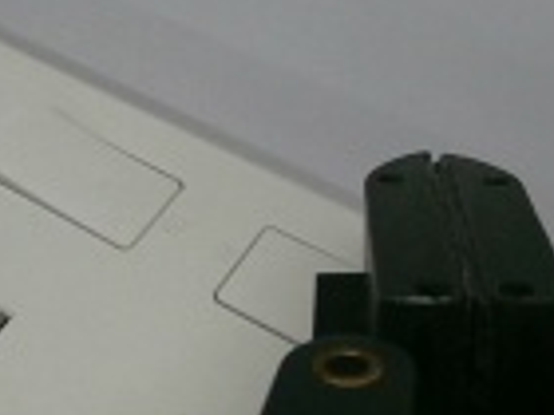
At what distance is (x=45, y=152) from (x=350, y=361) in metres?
0.076

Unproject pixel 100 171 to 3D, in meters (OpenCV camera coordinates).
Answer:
(-0.026, -0.005, 0.131)

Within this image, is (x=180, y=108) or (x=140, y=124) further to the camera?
(x=180, y=108)

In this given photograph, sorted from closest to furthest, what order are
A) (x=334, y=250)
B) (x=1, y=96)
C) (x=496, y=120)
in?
(x=334, y=250), (x=1, y=96), (x=496, y=120)

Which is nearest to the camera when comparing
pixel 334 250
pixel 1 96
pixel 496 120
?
pixel 334 250

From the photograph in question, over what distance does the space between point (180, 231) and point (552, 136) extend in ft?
0.251

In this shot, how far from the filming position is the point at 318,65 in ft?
0.570

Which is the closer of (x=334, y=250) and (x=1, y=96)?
(x=334, y=250)

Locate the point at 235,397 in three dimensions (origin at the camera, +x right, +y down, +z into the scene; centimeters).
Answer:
(-0.5, 2.4, 10.9)

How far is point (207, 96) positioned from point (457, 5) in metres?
0.057

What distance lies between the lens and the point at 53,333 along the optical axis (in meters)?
0.116

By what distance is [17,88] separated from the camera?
0.468 ft

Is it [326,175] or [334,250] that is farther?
[326,175]

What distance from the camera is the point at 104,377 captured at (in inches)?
4.42

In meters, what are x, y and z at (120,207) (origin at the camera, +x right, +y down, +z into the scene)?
(-0.022, 0.000, 0.127)

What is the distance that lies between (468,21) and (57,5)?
89mm

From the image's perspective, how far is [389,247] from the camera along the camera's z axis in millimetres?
88

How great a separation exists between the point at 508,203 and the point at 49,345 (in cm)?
6.2

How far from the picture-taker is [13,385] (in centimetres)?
11.3

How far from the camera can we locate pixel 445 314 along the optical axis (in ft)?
0.258

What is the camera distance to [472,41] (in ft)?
0.572

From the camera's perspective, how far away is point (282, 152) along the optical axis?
16.2cm

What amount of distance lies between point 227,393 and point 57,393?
0.070 feet
